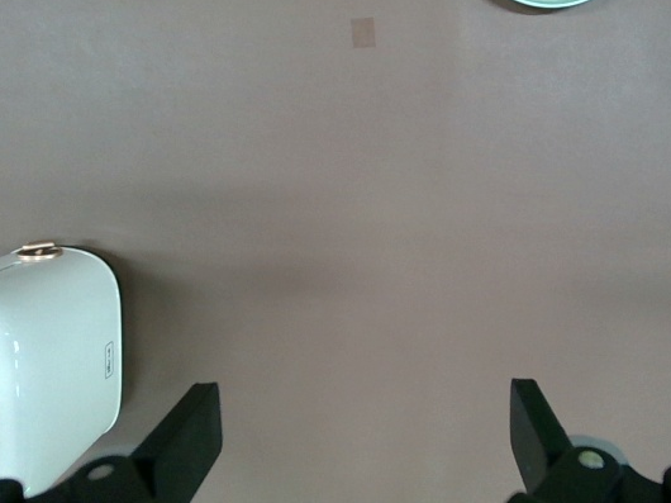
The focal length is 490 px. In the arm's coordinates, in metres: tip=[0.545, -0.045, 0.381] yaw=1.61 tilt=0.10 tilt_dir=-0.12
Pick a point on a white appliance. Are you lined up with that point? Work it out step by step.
White appliance: pixel (56, 318)
Where the gripper would land: (395, 195)
Offset right in the image ≈ -0.322 m
Offset up in the image ≈ -0.095 m
Image right, in the arm's axes = (cos(yaw), sin(yaw)) = (cos(1.61), sin(1.61)) = (-0.039, 0.999)
Image up, in the arm's axes = (-sin(yaw), cos(yaw)) = (-0.999, -0.039)
Move = offset right × image right + offset up × image up = -0.322 × (-0.039, 0.999) + (-0.095) × (-0.999, -0.039) = (0.107, -0.318) m
Target = tip + move = (0.545, -0.045) + (0.107, -0.318) = (0.652, -0.363) m
Length of the move = √(0.107² + (-0.318)²) = 0.336 m
Lined up (within 0.02 m)? 0.336 ≥ 0.02, so no
